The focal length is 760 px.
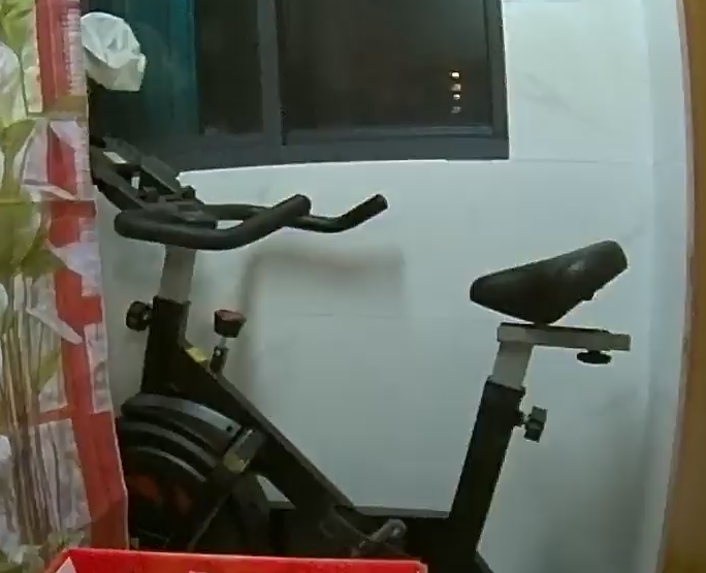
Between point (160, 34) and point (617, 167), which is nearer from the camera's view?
point (617, 167)

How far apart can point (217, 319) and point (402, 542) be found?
0.49 meters

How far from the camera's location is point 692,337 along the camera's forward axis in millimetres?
765

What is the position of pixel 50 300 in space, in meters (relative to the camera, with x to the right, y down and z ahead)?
(-0.451, 0.011, 1.101)

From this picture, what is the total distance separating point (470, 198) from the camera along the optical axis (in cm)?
143.9

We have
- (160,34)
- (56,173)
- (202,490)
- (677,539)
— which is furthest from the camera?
(160,34)

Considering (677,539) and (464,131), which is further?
(464,131)

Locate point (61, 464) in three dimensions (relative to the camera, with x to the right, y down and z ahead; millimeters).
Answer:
(-450, 266, 1111)

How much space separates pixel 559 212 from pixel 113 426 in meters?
0.88

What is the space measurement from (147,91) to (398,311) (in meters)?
0.83

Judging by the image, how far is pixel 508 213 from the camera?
1.42 meters

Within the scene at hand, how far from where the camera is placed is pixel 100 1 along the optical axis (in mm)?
1800

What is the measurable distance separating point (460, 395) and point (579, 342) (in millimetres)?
391

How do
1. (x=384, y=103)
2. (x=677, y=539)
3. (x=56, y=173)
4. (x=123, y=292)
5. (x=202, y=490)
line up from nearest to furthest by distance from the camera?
(x=677, y=539) < (x=56, y=173) < (x=202, y=490) < (x=123, y=292) < (x=384, y=103)

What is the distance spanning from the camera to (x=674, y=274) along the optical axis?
117.5cm

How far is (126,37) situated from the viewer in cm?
167.1

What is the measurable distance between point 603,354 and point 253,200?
2.534 feet

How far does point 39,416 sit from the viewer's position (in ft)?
3.50

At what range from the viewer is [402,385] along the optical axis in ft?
4.90

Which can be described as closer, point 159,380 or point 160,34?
point 159,380

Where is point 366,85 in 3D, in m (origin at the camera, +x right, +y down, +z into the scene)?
(0.036, -0.428, 1.600)

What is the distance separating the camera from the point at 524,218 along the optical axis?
1.41 m

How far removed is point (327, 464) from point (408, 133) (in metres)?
0.70
